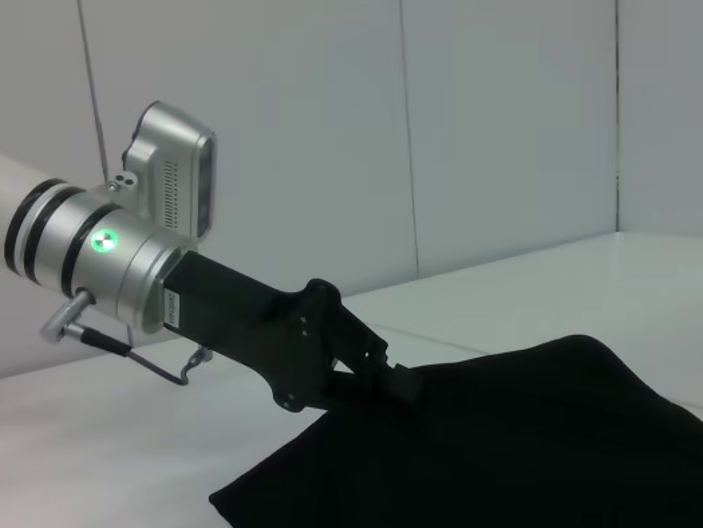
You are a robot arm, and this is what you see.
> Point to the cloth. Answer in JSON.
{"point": [540, 479]}
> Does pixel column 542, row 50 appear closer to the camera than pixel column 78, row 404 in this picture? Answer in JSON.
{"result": false}
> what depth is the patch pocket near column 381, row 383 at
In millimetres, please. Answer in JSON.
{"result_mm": null}
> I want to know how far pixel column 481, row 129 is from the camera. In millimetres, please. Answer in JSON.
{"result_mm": 1077}
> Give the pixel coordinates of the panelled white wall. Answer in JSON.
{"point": [500, 117]}
